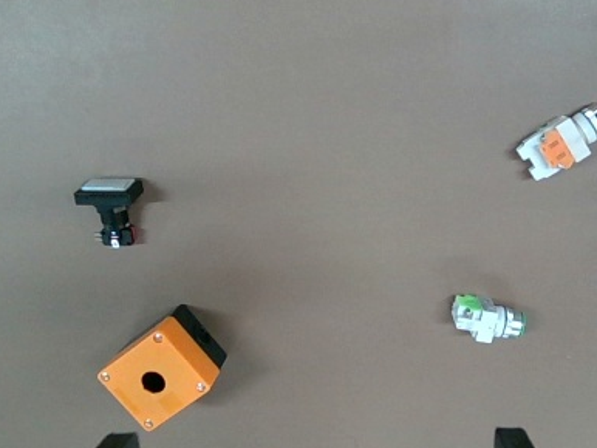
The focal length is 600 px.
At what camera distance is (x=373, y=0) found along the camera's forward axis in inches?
19.30

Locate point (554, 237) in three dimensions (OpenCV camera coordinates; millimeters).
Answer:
(232, 12, 523)

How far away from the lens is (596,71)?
48.0 cm

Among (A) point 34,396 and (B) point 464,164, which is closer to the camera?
(B) point 464,164

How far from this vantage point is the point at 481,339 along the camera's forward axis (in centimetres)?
52.4

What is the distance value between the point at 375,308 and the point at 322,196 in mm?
118

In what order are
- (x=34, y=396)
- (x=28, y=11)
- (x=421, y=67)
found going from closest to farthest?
(x=421, y=67)
(x=28, y=11)
(x=34, y=396)

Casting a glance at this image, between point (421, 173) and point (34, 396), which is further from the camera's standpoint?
point (34, 396)

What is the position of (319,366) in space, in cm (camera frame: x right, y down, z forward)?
(2.1, 14.0, 59.0)

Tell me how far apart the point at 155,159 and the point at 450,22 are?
0.935 feet

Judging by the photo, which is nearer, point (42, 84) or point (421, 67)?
point (421, 67)

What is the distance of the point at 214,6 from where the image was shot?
51.0 cm

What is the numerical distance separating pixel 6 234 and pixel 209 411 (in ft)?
0.853

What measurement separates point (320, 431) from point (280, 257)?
19.0cm

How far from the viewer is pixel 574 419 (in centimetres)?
56.9

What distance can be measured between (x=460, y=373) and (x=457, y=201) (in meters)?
0.172

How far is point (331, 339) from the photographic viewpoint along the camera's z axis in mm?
580

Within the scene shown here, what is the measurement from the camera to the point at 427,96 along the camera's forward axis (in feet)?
1.658

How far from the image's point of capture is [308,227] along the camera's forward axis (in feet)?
1.811

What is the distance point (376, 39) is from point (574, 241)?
9.97 inches

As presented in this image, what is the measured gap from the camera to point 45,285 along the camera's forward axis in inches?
23.75

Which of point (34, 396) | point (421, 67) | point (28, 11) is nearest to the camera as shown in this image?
point (421, 67)

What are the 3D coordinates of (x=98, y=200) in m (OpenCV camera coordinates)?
(-0.169, -0.021, 0.530)
